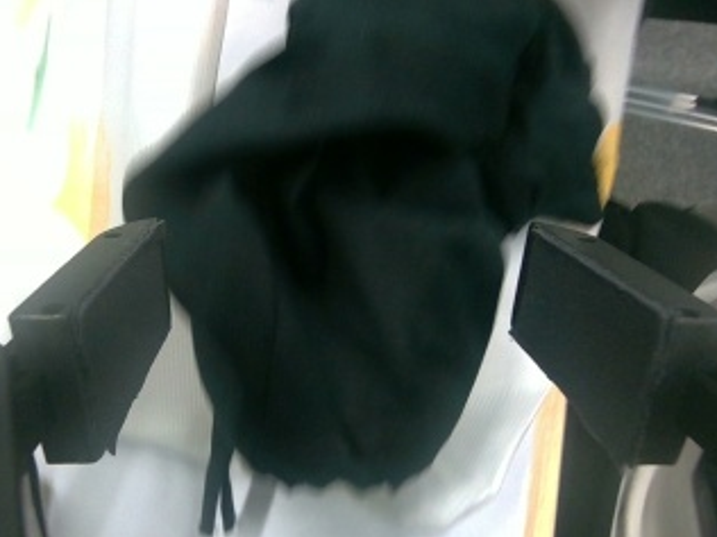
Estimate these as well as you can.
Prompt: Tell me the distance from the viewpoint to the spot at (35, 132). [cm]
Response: About 23.6 cm.

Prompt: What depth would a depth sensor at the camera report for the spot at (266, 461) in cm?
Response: About 16.3 cm.

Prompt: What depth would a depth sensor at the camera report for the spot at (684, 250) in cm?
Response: About 37.9 cm.

